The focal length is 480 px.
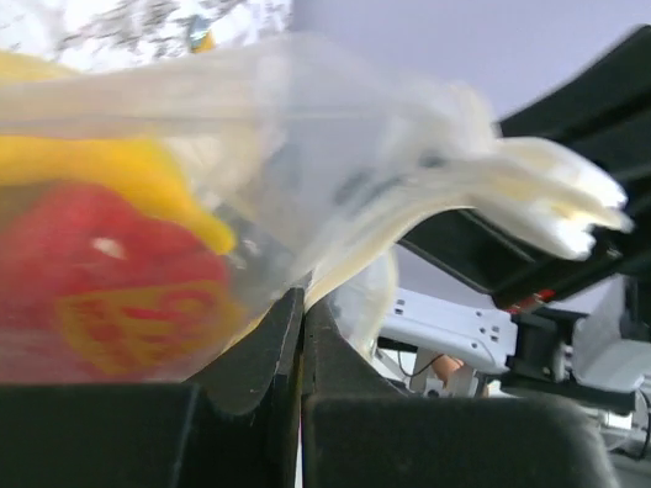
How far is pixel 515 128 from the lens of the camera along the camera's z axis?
0.168 m

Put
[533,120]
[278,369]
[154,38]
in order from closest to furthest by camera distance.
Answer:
[278,369], [533,120], [154,38]

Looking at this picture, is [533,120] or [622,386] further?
[622,386]

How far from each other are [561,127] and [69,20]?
275 mm

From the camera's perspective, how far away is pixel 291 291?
14.0cm

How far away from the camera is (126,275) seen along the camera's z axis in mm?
179

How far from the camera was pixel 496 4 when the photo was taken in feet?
2.009

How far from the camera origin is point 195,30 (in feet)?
1.368

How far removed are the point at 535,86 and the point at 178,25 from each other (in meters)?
0.478

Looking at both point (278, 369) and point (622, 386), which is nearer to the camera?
point (278, 369)

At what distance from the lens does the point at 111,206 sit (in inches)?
7.09

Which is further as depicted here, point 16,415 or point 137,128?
point 137,128

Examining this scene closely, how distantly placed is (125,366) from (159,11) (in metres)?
0.293

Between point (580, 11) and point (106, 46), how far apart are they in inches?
21.94

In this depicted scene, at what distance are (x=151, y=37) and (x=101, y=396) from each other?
38.5 centimetres

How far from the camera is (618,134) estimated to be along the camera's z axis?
0.515ft

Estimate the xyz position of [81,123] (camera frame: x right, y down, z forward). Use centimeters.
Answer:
(-9.0, -4.4, 17.7)

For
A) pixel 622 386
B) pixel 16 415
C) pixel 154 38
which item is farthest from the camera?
pixel 622 386

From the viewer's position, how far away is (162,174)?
0.185m

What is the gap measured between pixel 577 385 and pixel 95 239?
0.462 metres

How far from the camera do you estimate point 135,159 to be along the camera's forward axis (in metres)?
0.182

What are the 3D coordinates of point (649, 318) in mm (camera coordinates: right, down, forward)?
(181, 42, 268)

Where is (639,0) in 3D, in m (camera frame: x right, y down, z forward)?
(0.373, -0.290, 0.571)
